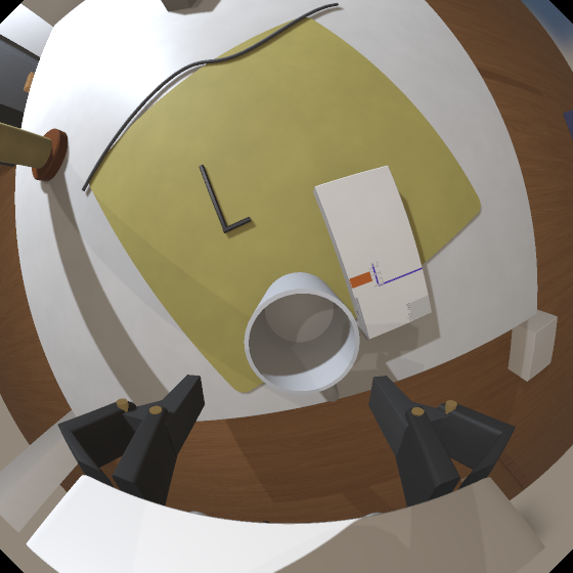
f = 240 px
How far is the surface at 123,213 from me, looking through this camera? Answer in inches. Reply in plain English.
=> From the lens, the surface at 123,213 is about 9.4 inches away.
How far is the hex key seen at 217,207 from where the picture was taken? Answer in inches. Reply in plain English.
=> The hex key seen at 217,207 has a depth from the camera of 9.1 inches.
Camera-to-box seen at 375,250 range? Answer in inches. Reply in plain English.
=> From the look of it, the box seen at 375,250 is 8.4 inches from the camera.
